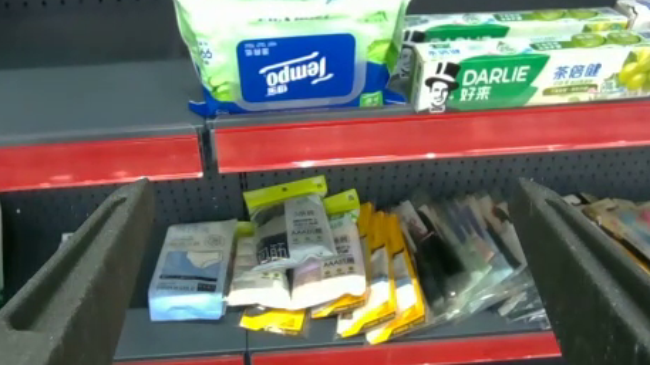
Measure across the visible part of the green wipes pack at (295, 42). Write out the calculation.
Actual size ~ 16.8 cm
Edge pixels: (189, 49), (400, 37)
Size in pixels = sqrt((400 - 189)**2 + (49 - 37)**2) = 211 px
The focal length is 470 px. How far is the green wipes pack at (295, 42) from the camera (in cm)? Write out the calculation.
Distance from the camera = focal length * actual size / size in pixels = 470 * 16.8 / 211 = 37.4 cm
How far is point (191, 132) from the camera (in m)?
0.409
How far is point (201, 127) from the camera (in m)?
0.412
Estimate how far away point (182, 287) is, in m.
0.757
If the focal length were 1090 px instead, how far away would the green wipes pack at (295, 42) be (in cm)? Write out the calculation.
Distance from the camera = focal length * actual size / size in pixels = 1090 * 16.8 / 211 = 86.8 cm
